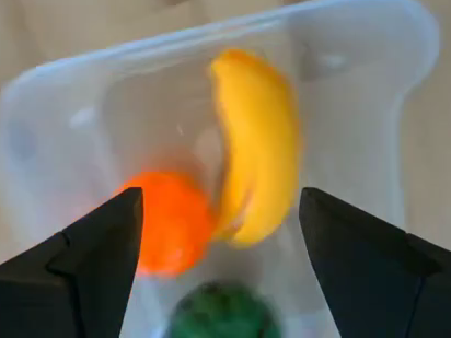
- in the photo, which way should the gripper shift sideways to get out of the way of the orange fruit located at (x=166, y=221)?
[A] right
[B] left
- [A]
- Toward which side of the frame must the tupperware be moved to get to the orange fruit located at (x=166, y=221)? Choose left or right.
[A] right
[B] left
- [A]
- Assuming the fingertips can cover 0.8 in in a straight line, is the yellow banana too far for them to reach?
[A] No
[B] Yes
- [B]
